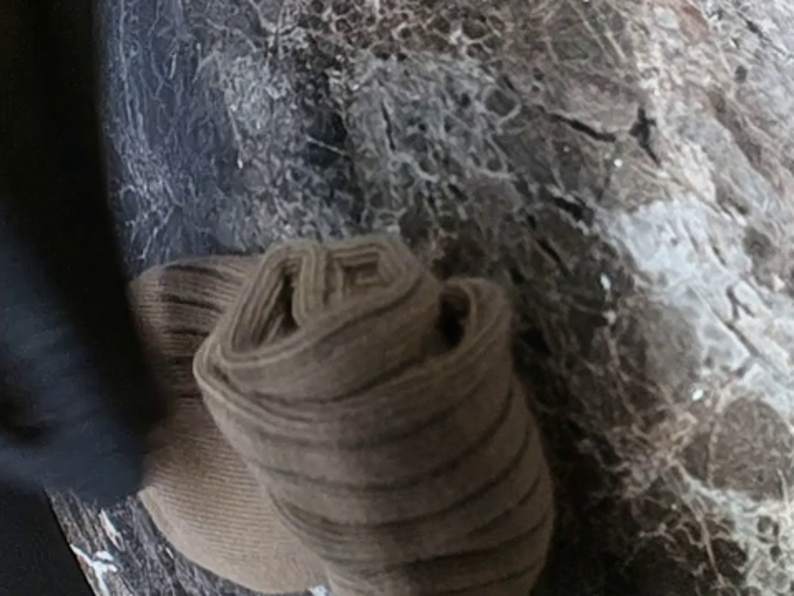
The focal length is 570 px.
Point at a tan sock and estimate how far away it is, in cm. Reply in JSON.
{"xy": [354, 376], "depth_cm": 6.8}
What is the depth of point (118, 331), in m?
0.063
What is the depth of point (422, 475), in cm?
6.9
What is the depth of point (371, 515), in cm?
6.9
